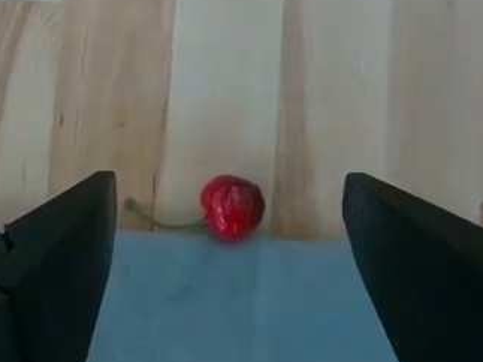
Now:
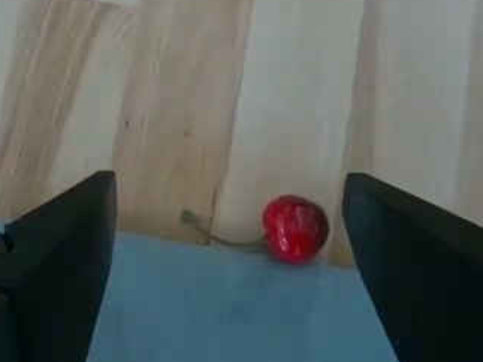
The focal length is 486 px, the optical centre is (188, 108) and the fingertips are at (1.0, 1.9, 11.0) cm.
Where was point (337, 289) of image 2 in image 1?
[278, 262]
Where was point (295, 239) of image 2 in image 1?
[232, 217]
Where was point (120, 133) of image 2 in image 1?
[56, 130]
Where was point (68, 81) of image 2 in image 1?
out of view
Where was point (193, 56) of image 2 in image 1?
[121, 47]
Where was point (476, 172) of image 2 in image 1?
[401, 135]
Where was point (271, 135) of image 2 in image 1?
[204, 119]
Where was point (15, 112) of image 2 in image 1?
out of view
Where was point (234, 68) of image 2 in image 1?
[162, 56]
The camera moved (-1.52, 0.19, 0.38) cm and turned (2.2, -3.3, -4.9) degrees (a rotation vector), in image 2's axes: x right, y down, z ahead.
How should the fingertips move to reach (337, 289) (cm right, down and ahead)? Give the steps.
Same point in image 1: (278, 262)
Lens distortion: small
Corrected for the turn = (278, 262) rotated by (-2.2, 3.3, 4.9) degrees = (294, 293)
Disparity in x = 294 - 337 = -43 px
Pixels from centre = 294 - 188 = 106 px
Depth = (focal length * move right - pixels from centre * move ahead) / disparity = (486 * (-1.52) - 106 * 0.38) / (-43) = (-738.72 - 40.28) / (-43) = -779 / (-43) = 18.1 cm
Right of the camera = (x - centre x) * depth / focal length = (337 - 188) * 18.1 / 486 = 5.5 cm
Down from the camera = (y - centre y) * depth / focal length = (289 - 108) * 18.1 / 486 = 6.7 cm
From the fingertips = (right, down, depth) - fingertips = (5.5, 6.7, 18.1) - (1.0, 1.9, 11.0) = (4.5, 4.8, 7.1) cm
Would the fingertips close on that exact spot? no
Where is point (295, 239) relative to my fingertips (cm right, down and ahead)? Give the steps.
Same point in image 1: (232, 217)
Lens distortion: small
Corrected for the turn = (232, 217) rotated by (-2.2, 3.3, 4.9) degrees = (250, 242)
Disparity in x = 250 - 295 = -45 px
Pixels from centre = 250 - 188 = 62 px
Depth = (focal length * move right - pixels from centre * move ahead) / disparity = (486 * (-1.52) - 62 * 0.38) / (-45) = (-738.72 - 23.56) / (-45) = -762.28 / (-45) = 16.9 cm
Right of the camera = (x - centre x) * depth / focal length = (295 - 188) * 16.9 / 486 = 3.7 cm
Down from the camera = (y - centre y) * depth / focal length = (239 - 108) * 16.9 / 486 = 4.6 cm
From the fingertips = (right, down, depth) - fingertips = (3.7, 4.6, 16.9) - (1.0, 1.9, 11.0) = (2.7, 2.7, 5.9) cm
Would the fingertips close on that exact spot? no
